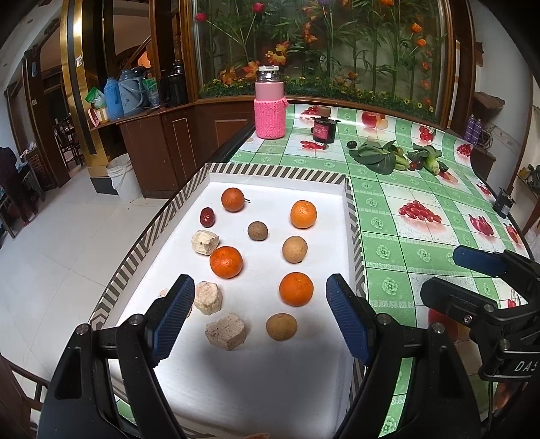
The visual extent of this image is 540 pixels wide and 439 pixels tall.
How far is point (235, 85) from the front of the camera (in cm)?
114.0

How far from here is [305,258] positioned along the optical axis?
220 millimetres

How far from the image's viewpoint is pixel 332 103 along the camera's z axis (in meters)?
1.04

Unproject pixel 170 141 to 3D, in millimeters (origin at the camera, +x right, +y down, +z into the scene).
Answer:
(-624, -557, 1281)

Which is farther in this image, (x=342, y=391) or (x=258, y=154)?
(x=258, y=154)

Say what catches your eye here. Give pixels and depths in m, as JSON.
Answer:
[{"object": "dark jar", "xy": [324, 127], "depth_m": 0.447}, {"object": "white tray", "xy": [354, 216], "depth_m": 0.218}, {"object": "pink-sleeved bottle", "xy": [270, 105], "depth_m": 0.427}, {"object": "white bucket", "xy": [123, 176], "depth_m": 1.476}, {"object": "red date", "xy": [207, 217], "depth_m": 0.256}]

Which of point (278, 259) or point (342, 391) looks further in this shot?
point (278, 259)

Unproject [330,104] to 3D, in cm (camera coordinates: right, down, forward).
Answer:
(42.3, -69.8, 105.3)

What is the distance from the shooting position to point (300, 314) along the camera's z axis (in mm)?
172

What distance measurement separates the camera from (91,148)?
56.97 inches

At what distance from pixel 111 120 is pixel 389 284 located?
1883 millimetres

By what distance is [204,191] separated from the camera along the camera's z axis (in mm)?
320

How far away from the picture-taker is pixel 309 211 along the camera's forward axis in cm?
23.8

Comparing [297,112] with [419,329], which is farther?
[297,112]

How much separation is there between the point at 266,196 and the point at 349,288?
0.735 ft

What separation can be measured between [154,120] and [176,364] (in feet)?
4.71

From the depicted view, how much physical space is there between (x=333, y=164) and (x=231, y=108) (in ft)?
3.57

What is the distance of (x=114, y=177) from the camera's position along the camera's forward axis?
4.817 ft
